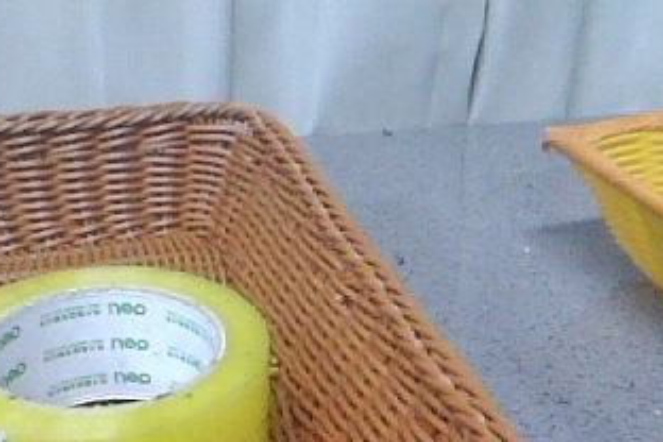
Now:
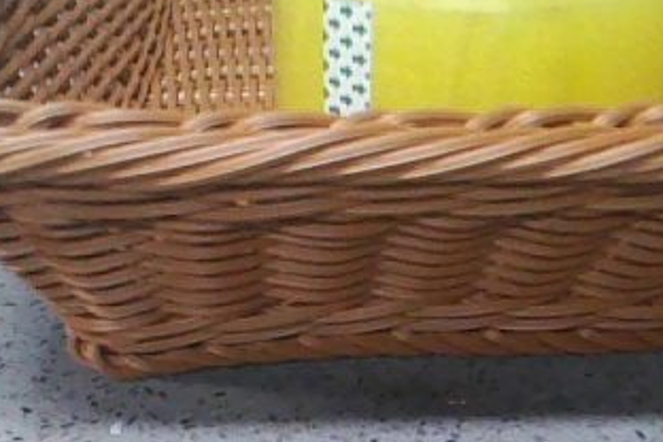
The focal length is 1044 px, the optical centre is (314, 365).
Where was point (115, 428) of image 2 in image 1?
out of view
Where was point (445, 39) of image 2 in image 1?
out of view
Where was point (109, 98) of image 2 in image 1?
out of view
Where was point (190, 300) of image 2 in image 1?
out of view
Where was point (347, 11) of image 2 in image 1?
out of view
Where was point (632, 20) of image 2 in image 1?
[211, 422]
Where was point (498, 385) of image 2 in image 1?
out of view
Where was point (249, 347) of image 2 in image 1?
out of view
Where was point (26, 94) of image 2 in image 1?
out of view
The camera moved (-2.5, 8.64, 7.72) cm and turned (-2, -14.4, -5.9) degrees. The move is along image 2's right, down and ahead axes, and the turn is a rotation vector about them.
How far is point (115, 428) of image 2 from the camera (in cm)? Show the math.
Same point in image 1: out of view, so can't triangulate
Depth ≈ 21.9 cm
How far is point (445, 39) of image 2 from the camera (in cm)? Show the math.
Same point in image 1: out of view, so can't triangulate
Depth ≈ 23.6 cm
